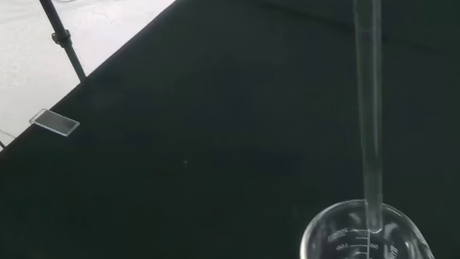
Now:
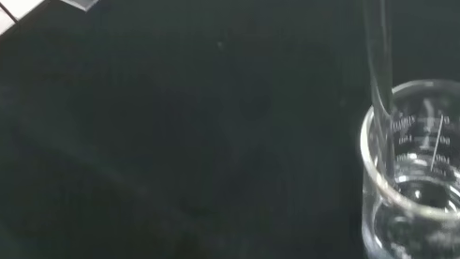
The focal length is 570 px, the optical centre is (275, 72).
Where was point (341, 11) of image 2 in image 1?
[291, 127]
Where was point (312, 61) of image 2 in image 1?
[267, 174]
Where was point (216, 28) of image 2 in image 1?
[183, 147]
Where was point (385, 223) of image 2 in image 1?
out of view
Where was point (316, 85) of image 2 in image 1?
[271, 196]
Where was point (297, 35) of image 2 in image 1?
[254, 150]
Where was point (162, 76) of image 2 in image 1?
[135, 194]
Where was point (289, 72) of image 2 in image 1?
[247, 185]
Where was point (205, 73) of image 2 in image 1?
[174, 190]
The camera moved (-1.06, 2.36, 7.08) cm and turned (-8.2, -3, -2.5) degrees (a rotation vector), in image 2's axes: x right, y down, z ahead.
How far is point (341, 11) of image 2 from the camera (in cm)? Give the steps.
In image 1: (291, 127)
Lens distortion: small
Corrected for the turn = (291, 127) rotated by (8.2, 3, 2.5) degrees = (320, 47)
Parallax in y = 47 - 11 = 36 px
Pixels from centre = 47 - 72 = -25 px
Depth = (focal length * move down - pixels from centre * move ahead) / parallax = (570 * 2.36 - (-25) * 7.08) / 36 = (1345.2 - (-177)) / 36 = 1522.2 / 36 = 42.3 cm
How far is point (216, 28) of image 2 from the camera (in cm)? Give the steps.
In image 1: (183, 147)
Lens distortion: small
Corrected for the turn = (183, 147) rotated by (8.2, 3, 2.5) degrees = (213, 61)
Parallax in y = 61 - 28 = 33 px
Pixels from centre = 61 - 72 = -11 px
Depth = (focal length * move down - pixels from centre * move ahead) / parallax = (570 * 2.36 - (-11) * 7.08) / 33 = (1345.2 - (-77.88)) / 33 = 1423.08 / 33 = 43.1 cm
